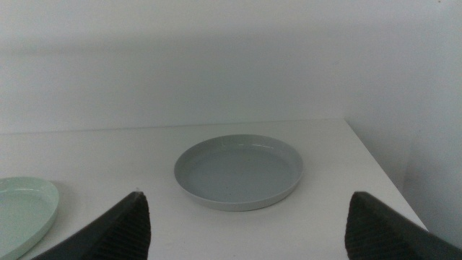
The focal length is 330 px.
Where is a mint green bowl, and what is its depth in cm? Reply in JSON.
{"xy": [29, 195], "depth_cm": 46.0}
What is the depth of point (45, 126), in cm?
66.9
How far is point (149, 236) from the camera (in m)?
0.119
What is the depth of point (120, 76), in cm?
62.2
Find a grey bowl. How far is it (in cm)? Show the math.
Position in the image: (240, 170)
Opposite edges: (175, 172), (302, 172)
Size in the image = 302 - 175 = 127 px
Actual size ≈ 18.3 cm
Depth = focal length * actual size / size in the image = 330 * 18.3 / 127 = 47.6 cm
